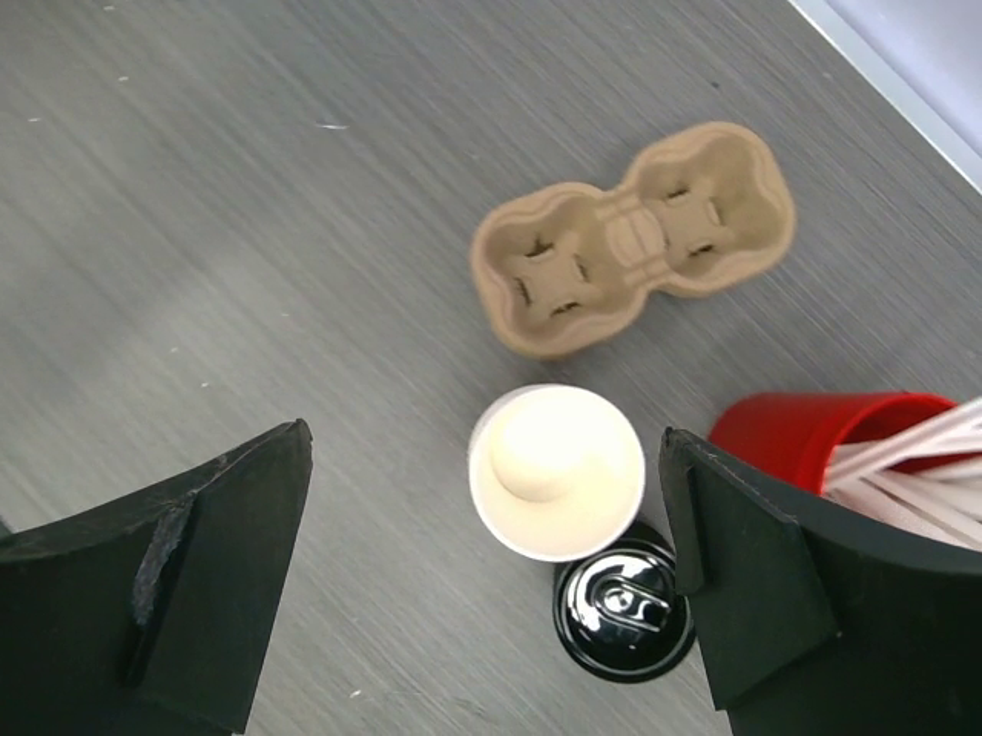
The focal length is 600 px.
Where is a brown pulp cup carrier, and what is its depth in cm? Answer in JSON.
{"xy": [571, 256], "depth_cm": 43.0}
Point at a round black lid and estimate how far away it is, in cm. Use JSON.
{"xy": [622, 620], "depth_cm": 38.4}
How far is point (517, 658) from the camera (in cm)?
44.0
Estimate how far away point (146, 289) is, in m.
0.44
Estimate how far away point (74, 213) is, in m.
0.45
